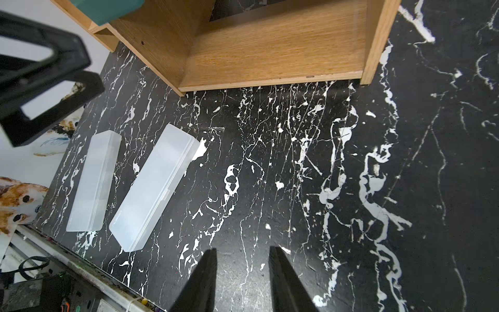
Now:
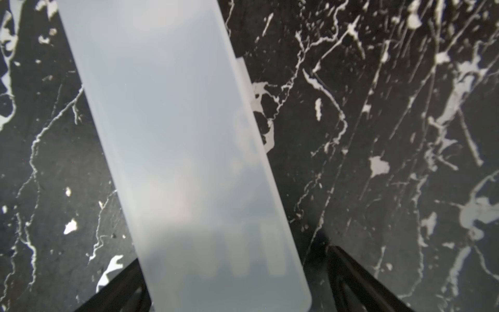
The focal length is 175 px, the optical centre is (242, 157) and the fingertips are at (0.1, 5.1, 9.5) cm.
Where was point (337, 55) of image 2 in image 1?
[256, 148]
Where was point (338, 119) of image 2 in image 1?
[260, 171]
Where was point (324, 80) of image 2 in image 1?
[253, 158]
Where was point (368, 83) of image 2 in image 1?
[269, 155]
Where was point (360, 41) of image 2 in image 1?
[263, 141]
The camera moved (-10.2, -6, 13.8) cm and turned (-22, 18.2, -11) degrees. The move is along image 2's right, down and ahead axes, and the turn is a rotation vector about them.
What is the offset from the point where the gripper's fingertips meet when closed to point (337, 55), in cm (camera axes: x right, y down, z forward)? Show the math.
Same point in image 1: (256, 148)
Lens distortion: small
With the camera's turn undone = (256, 148) rotated by (22, -18.2, 11) degrees = (207, 72)
Shift in x = 207 - 337 = -130 px
Pixels from centre = 207 - 242 = -35 px
Depth = (focal length * move right - pixels from centre * move ahead) / shift = (175 * (-10.2) - (-35) * 13.8) / (-130) = (-1785 - (-483)) / (-130) = -1302 / (-130) = 10.0 cm
Right of the camera: about 5.5 cm
Down from the camera: about -5.5 cm
Offset = (right, down, depth) - fingertips = (5.5, -5.5, 10.0) - (0.1, 5.1, 9.5) = (5.4, -10.6, 0.5) cm
Between the fingers? no
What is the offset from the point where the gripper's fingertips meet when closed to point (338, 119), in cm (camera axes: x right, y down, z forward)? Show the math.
Same point in image 1: (260, 171)
Lens distortion: small
With the camera's turn undone = (260, 171) rotated by (22, -18.2, 11) degrees = (207, 99)
Shift in x = 207 - 338 = -131 px
Pixels from centre = 207 - 242 = -35 px
Depth = (focal length * move right - pixels from centre * move ahead) / shift = (175 * (-10.2) - (-35) * 13.8) / (-131) = (-1785 - (-483)) / (-131) = -1302 / (-131) = 9.9 cm
Right of the camera: about 5.4 cm
Down from the camera: about -2.0 cm
Offset = (right, down, depth) - fingertips = (5.4, -2.0, 9.9) - (0.1, 5.1, 9.5) = (5.3, -7.1, 0.4) cm
Between the fingers? no
